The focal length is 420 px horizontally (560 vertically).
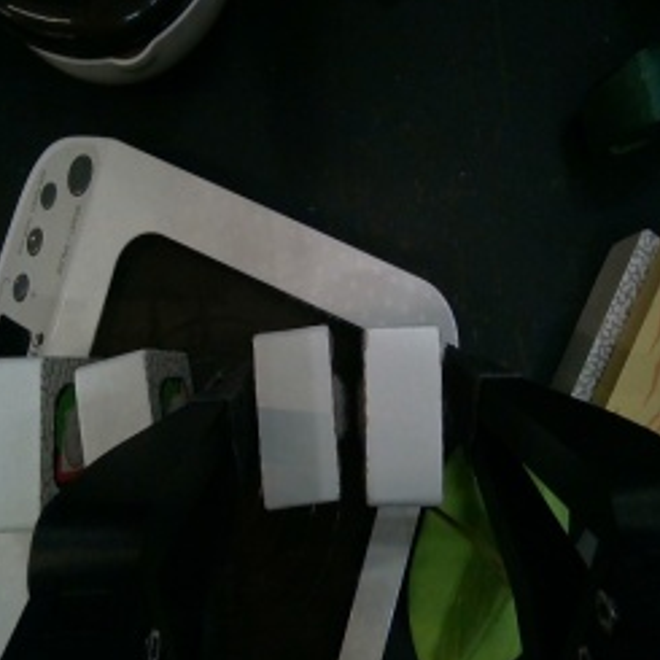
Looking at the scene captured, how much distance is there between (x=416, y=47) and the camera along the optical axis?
19.4cm

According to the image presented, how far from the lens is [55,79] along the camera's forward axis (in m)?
0.195

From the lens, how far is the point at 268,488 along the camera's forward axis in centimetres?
11.5

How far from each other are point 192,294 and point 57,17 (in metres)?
0.101

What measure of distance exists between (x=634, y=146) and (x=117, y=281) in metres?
0.222

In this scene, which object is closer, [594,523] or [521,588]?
[594,523]

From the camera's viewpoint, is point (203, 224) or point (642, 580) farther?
point (203, 224)

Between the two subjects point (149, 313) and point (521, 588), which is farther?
point (149, 313)

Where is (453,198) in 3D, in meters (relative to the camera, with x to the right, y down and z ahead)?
(0.055, -0.044, 0.187)

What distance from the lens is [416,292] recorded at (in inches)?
6.08

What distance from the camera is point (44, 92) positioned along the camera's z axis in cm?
19.5

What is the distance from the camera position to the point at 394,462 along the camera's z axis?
115 millimetres

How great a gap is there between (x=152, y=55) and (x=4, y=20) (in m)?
0.060

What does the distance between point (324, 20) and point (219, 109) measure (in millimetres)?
58

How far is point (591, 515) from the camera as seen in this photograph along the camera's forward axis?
77mm

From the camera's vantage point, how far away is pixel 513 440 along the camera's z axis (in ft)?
0.336

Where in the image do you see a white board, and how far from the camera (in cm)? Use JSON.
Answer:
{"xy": [146, 238], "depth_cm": 16.8}

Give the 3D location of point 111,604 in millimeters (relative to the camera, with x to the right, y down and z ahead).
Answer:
(-36, 34, 69)
